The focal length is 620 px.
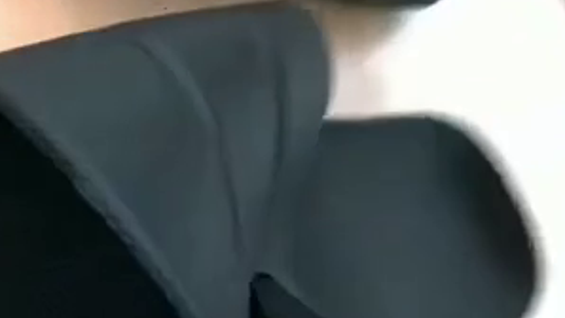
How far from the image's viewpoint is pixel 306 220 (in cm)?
18.2

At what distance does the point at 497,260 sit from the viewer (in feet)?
0.769

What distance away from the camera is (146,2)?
7.24 inches

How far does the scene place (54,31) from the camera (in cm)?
15.6

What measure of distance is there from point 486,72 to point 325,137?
0.144 m

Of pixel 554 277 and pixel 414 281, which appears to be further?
pixel 554 277

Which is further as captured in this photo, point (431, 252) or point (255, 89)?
point (431, 252)

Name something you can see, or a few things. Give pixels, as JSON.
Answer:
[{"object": "strap", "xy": [167, 105]}]

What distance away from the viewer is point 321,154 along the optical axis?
0.199m

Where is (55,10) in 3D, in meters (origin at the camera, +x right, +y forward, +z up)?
(-0.061, 0.159, 0.041)

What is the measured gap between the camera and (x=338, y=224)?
0.191 metres

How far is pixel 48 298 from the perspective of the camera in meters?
0.112

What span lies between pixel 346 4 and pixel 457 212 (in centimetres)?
9.4

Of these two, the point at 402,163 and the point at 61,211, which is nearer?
the point at 61,211

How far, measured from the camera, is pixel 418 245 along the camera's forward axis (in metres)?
0.210

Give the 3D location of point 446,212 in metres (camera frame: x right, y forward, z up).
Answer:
(0.056, 0.227, -0.019)

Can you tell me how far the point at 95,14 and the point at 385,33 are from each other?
0.140 meters

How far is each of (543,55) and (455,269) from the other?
0.661 feet
